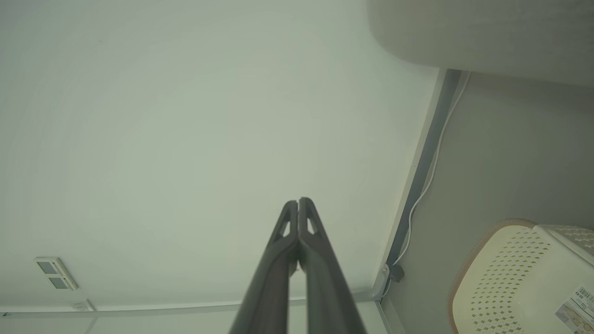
the depth at point column 510, row 177? A rough figure will do.
Answer: 478 mm
point column 318, row 112 further than 1000 mm from cam
Return a boolean.
Answer: false
Please identify which of point column 79, row 240 and point column 467, row 86 is nearest the camera.
Answer: point column 467, row 86
From where the camera sits, does point column 418, row 157 lie nearer than point column 371, row 296? Return a boolean.
Answer: true
What is the depth value of point column 407, row 89? A rough figure will do.
Answer: 626 mm
